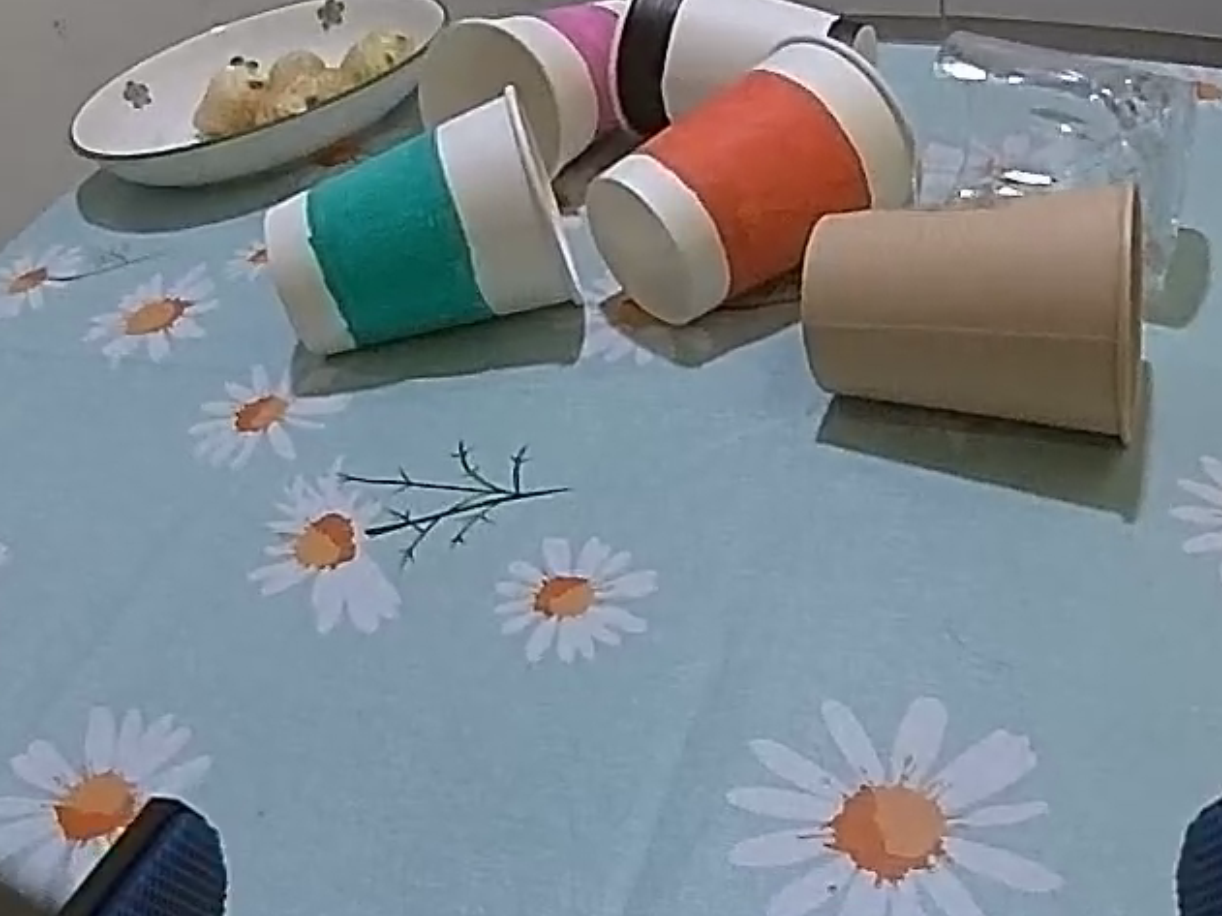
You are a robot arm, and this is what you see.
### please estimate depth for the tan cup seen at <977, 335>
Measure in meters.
0.29m

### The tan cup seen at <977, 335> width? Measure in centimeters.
6cm

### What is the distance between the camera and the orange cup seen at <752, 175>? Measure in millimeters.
354mm

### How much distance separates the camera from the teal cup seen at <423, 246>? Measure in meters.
0.36m

